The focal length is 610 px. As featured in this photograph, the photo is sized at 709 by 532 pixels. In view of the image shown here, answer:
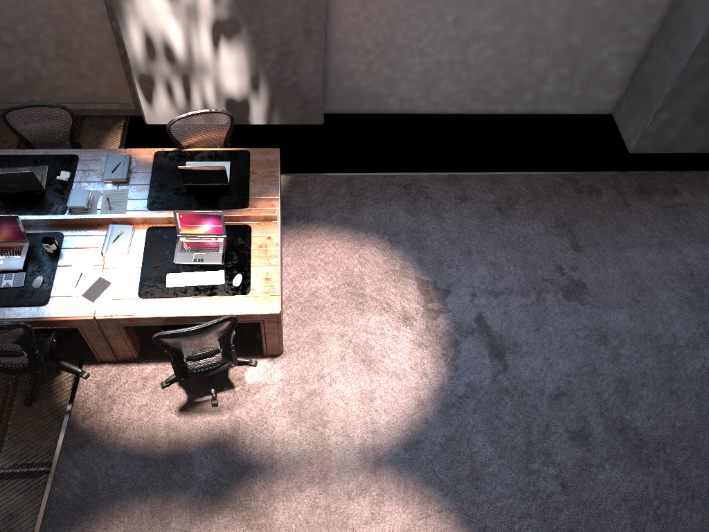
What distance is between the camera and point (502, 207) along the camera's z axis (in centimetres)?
639

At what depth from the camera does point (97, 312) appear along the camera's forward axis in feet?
15.0

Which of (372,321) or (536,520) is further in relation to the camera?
(372,321)

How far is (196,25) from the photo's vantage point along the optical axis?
5627 mm

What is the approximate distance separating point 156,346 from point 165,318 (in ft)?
2.40

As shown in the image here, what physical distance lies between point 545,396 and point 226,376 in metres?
2.71

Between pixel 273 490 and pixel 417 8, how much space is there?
15.1ft

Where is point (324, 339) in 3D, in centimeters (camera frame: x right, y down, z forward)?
(-26, 64, 539)

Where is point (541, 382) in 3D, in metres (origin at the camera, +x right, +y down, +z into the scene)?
(1.62, 1.01, 5.30)

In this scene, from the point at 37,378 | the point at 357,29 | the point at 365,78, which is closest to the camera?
the point at 37,378

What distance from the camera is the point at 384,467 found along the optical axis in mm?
4802

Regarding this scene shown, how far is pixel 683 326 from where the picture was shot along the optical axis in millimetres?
5725

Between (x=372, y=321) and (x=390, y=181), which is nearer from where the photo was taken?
(x=372, y=321)

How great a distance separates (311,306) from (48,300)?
2132 mm

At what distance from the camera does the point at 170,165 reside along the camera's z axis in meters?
5.42

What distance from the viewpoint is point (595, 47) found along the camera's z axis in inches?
258

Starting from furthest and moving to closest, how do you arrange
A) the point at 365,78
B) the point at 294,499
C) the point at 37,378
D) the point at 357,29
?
the point at 365,78 > the point at 357,29 > the point at 37,378 > the point at 294,499

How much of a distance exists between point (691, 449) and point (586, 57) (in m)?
4.09

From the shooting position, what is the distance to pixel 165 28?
5621 millimetres

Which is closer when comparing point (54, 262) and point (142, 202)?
point (54, 262)

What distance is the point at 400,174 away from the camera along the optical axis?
655 centimetres

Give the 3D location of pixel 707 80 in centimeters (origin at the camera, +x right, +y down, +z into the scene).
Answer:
(357, -187, 620)

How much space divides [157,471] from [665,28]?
20.9 ft
